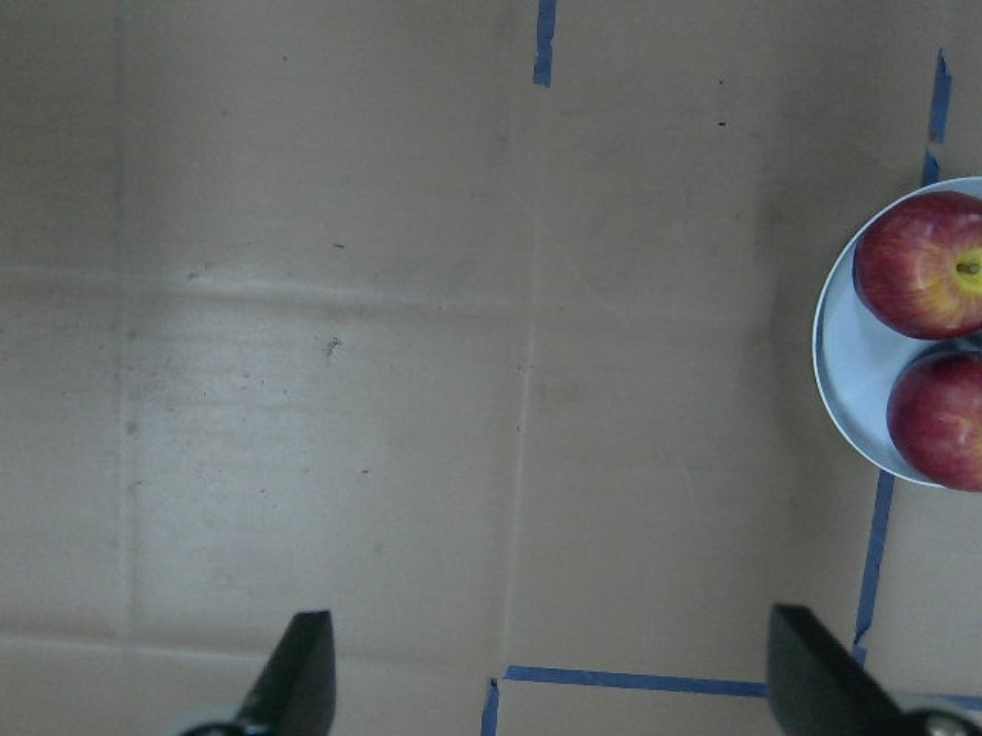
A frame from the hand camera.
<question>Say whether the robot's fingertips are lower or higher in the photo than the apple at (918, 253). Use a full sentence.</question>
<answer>The robot's fingertips are lower in the photo.</answer>
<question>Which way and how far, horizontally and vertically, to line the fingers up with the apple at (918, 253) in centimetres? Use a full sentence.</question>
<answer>The gripper is lined up with the apple at (918, 253) once it moves 20.2 centimetres right and 9.6 centimetres up.</answer>
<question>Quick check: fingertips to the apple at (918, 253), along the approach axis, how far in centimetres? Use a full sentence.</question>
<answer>The apple at (918, 253) lies ahead of the gripper tips, along the gripper axis, by 21.4 centimetres.</answer>
